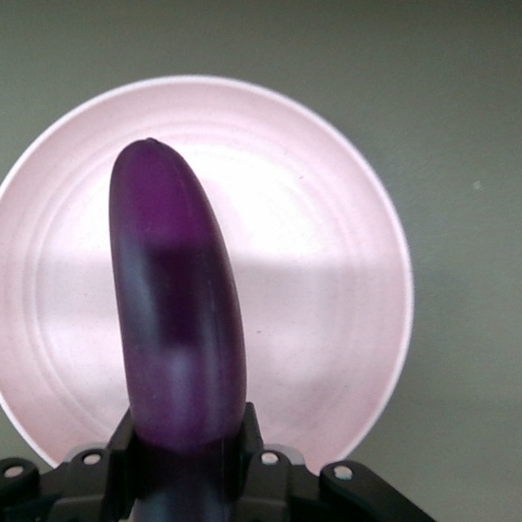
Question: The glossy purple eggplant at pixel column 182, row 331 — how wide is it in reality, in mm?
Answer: 36

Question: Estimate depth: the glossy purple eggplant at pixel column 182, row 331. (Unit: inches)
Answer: 4.8

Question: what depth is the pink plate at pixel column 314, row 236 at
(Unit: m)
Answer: 0.204

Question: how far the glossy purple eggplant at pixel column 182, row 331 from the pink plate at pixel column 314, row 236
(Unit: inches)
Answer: 4.1

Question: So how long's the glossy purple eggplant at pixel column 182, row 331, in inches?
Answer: 3.9

